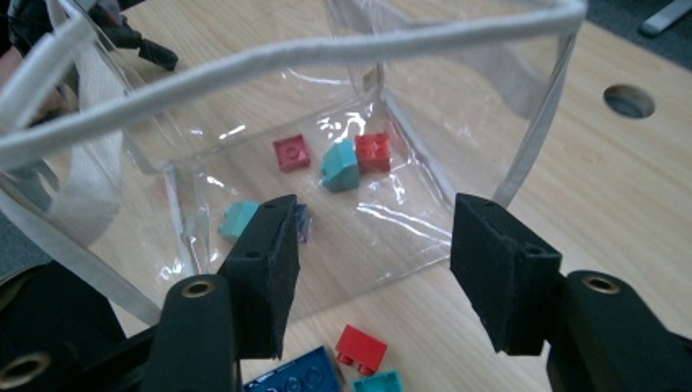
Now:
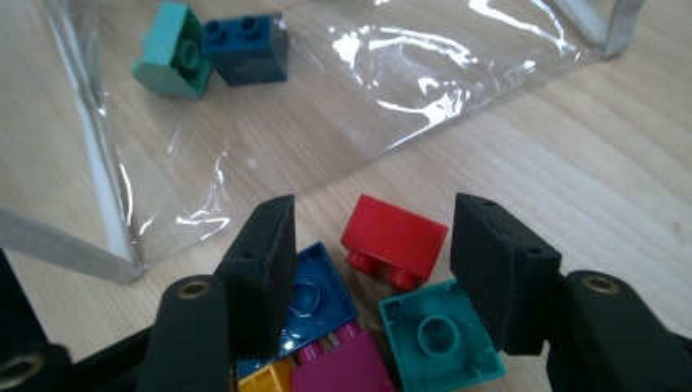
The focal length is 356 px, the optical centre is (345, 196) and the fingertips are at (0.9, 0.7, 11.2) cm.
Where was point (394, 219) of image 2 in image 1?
[362, 338]
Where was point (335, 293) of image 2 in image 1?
[329, 375]
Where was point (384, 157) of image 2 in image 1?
[359, 296]
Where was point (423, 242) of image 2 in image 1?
[375, 351]
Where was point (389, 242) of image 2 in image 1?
[359, 349]
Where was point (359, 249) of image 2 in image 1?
[344, 352]
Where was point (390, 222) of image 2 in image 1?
[360, 340]
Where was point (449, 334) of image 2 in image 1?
out of view
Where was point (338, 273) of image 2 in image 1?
[331, 363]
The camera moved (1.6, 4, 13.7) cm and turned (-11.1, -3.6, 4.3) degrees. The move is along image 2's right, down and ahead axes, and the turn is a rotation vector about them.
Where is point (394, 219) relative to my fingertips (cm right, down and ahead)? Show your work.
Same point in image 1: (362, 338)
Lens distortion: small
Corrected for the turn = (362, 338) rotated by (11.1, 3.6, -4.3) degrees = (391, 261)
Disparity in y = 261 − 219 = 42 px
Pixels from centre = 261 − 196 = 65 px
Depth = (focal length × move down − pixels from centre × move ahead) / disparity = (356 × 4 − 65 × 13.7) / 42 = (1424 − 890.5) / 42 = 533.5 / 42 = 12.7 cm
Right of the camera = (x − centre x) × depth / focal length = (394 − 345) × 12.7 / 356 = 1.7 cm
Down from the camera = (y − centre y) × depth / focal length = (219 − 196) × 12.7 / 356 = 0.8 cm
Offset = (right, down, depth) − fingertips = (1.7, 0.8, 12.7) − (0.9, 0.7, 11.2) = (0.8, 0.1, 1.5) cm
Between the fingers? maybe
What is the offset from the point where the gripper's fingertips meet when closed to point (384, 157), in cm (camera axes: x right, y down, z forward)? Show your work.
Same point in image 1: (359, 296)
Lens distortion: small
Corrected for the turn = (359, 296) rotated by (11.1, 3.6, -4.3) degrees = (385, 223)
Disparity in y = 223 − 157 = 66 px
Pixels from centre = 223 − 196 = 27 px
Depth = (focal length × move down − pixels from centre × move ahead) / disparity = (356 × 4 − 27 × 13.7) / 66 = (1424 − 369.9) / 66 = 1054.1 / 66 = 16.0 cm
Right of the camera = (x − centre x) × depth / focal length = (384 − 345) × 16.0 / 356 = 1.8 cm
Down from the camera = (y − centre y) × depth / focal length = (157 − 196) × 16.0 / 356 = -1.8 cm
Offset = (right, down, depth) − fingertips = (1.8, -1.8, 16.0) − (0.9, 0.7, 11.2) = (0.9, -2.5, 4.8) cm
Between the fingers? no
